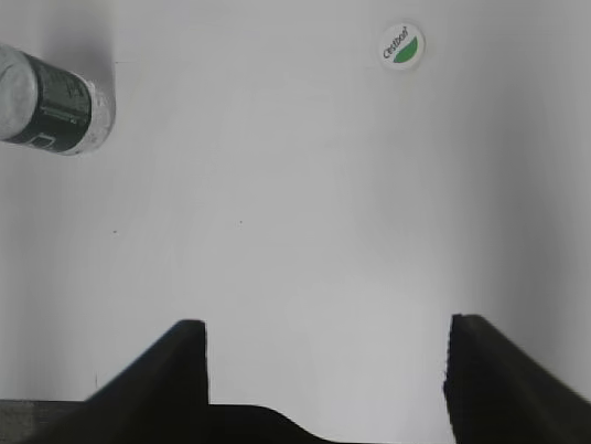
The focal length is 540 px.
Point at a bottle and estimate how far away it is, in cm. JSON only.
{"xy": [35, 104], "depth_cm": 33.1}
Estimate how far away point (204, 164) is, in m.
0.400
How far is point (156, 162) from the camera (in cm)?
40.7
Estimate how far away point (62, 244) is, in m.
0.424
